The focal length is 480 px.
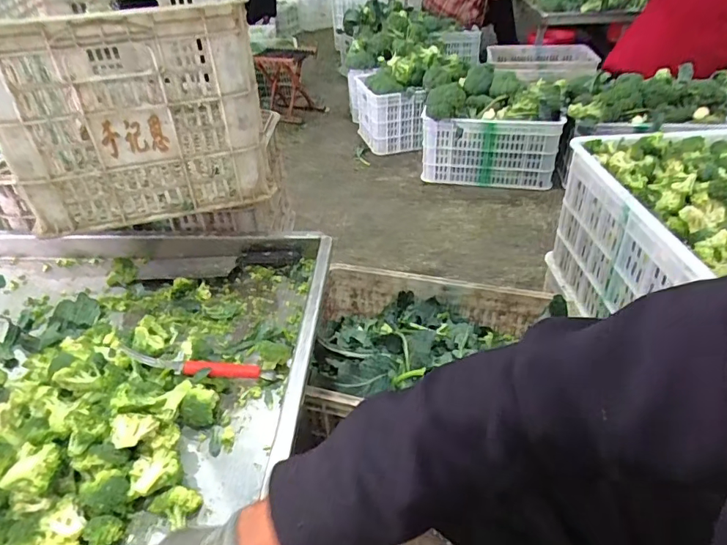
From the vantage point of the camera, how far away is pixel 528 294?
3.150 ft

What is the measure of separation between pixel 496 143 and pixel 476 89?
303mm

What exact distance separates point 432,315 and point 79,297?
2.139ft

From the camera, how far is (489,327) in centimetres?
102.1

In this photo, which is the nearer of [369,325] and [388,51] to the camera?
[369,325]

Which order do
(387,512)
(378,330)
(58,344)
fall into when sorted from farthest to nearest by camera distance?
(378,330)
(58,344)
(387,512)

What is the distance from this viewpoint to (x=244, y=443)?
57.6 cm

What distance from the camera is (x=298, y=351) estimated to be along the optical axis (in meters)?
0.615

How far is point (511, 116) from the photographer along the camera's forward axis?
1.820m

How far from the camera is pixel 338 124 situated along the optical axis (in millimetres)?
2268

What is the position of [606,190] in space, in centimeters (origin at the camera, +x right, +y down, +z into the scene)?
(41.1, -13.8, 81.8)

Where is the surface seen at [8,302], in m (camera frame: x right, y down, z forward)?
(-0.596, 0.050, 0.811)

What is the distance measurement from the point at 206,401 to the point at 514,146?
1.607m

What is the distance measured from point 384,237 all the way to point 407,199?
0.326m

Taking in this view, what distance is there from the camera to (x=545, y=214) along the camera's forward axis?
5.753 ft

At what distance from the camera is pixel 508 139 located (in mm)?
1847

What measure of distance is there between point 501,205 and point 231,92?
139.3cm

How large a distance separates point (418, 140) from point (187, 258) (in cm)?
161.3

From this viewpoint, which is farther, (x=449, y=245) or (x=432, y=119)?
(x=432, y=119)

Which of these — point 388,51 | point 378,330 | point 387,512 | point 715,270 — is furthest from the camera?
point 388,51

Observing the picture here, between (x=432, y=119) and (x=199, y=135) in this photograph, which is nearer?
(x=199, y=135)

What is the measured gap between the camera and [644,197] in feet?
2.551

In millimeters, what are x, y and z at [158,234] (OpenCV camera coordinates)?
(-374, -69, 882)
